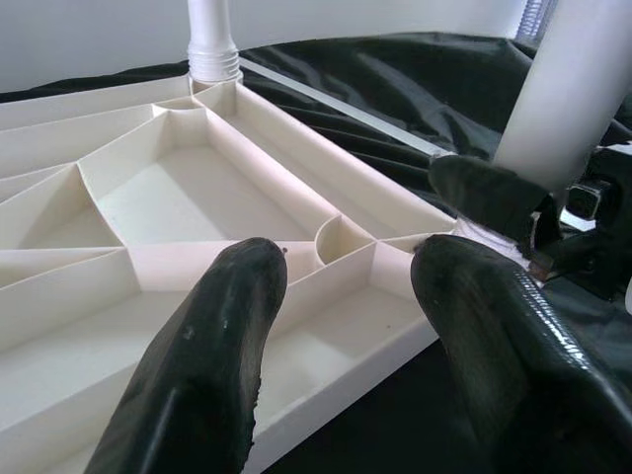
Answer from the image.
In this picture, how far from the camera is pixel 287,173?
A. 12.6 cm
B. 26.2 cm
B
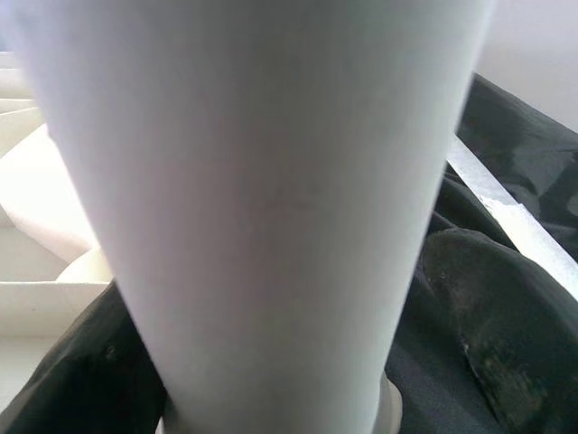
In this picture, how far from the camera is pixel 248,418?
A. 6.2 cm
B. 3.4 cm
A
